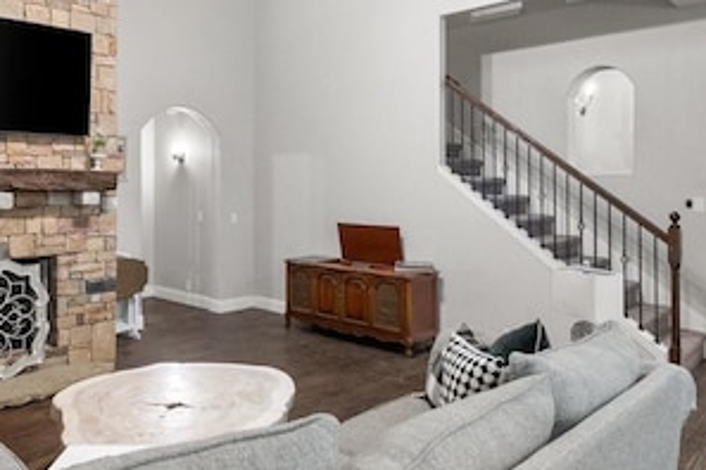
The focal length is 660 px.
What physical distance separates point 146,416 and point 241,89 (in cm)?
546

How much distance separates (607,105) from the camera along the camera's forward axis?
7.45 meters

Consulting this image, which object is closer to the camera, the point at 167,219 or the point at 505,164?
the point at 505,164

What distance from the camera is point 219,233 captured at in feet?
25.2

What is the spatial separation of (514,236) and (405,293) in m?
1.06

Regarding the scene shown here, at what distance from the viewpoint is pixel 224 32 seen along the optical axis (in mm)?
7421

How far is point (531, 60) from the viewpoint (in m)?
6.99

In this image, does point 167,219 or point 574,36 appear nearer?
point 574,36

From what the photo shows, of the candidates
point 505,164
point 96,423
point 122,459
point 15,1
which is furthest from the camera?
point 505,164

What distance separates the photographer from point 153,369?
138 inches

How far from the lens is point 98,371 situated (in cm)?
493

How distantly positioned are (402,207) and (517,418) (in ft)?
15.8

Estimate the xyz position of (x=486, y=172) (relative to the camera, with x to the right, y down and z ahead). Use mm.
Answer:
(1444, -722, 7448)

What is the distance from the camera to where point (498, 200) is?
6.55 meters

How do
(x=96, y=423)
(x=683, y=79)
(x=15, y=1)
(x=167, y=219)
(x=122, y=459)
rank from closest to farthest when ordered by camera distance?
1. (x=122, y=459)
2. (x=96, y=423)
3. (x=15, y=1)
4. (x=683, y=79)
5. (x=167, y=219)

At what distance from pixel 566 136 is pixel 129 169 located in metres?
4.76

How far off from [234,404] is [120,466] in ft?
6.16

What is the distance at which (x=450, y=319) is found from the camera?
20.7 ft

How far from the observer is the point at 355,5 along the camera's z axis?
676cm

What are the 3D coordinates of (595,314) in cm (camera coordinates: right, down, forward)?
(170, 54, 494)

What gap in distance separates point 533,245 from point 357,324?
1705 mm

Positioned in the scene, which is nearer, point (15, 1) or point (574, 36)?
point (15, 1)

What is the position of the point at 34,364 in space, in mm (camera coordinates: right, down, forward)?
(-2256, 903, 4599)
